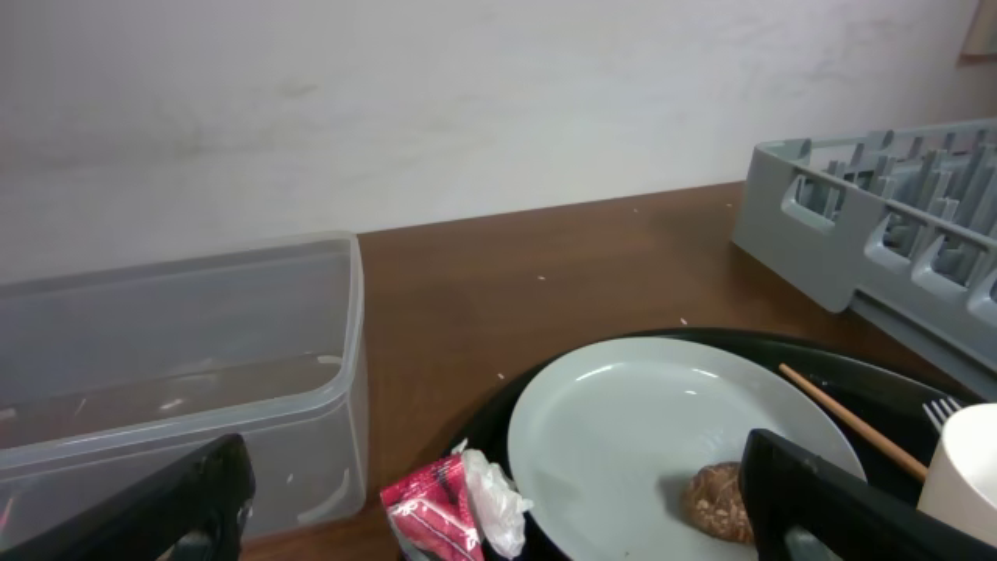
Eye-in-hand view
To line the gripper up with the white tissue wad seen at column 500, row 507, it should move 0.001 m right and 0.126 m down.
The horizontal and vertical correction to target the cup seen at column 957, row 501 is 0.170 m right and 0.083 m down.
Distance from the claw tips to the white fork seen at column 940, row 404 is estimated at 0.343 m.
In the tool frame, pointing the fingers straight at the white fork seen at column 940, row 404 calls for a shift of 0.268 m right and 0.130 m down.
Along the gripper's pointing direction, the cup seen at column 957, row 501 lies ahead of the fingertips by 0.060 m.
